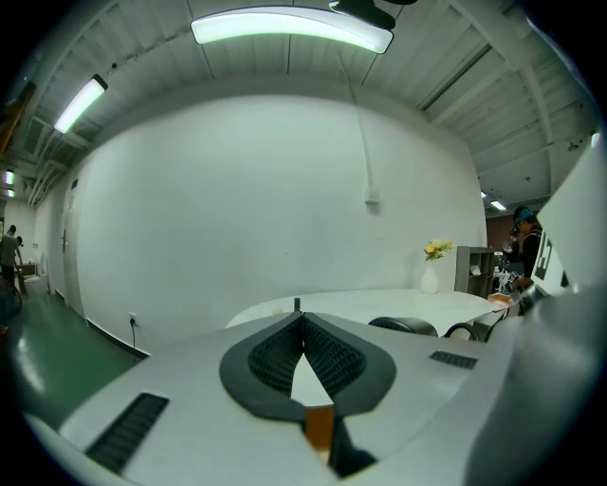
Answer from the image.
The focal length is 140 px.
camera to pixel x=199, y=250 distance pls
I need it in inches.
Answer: Approximately 28.5 inches.
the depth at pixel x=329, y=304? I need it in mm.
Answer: I'd say 610 millimeters.
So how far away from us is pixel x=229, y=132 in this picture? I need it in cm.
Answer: Maybe 76.3 centimeters.
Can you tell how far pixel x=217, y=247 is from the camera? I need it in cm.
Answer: 73.7 centimeters from the camera.
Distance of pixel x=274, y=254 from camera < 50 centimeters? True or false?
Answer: False
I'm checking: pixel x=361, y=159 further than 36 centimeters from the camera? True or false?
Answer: True
